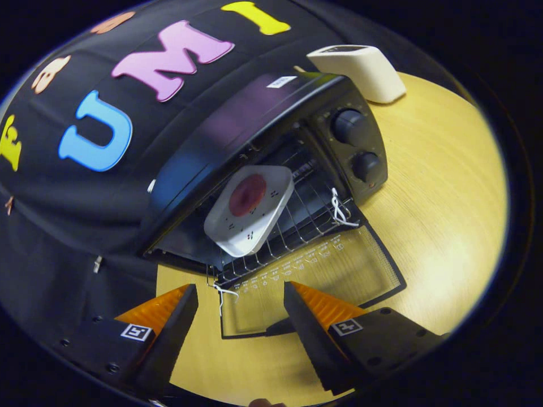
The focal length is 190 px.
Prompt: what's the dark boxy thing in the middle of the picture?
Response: it's a toaster oven with its door open.

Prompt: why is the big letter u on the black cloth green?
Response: it's actually blue, not green

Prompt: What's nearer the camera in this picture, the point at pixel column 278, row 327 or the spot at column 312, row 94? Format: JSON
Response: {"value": "spot at column 312, row 94"}

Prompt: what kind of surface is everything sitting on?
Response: it's a light yellowish wooden tabletop.

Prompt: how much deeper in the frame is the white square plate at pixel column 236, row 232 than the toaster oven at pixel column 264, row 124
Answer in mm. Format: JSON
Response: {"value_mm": 124}

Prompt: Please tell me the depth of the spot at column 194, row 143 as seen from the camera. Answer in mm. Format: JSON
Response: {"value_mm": 242}

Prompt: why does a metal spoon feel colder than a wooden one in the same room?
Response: metal conducts heat away from your hand faster than wood does.

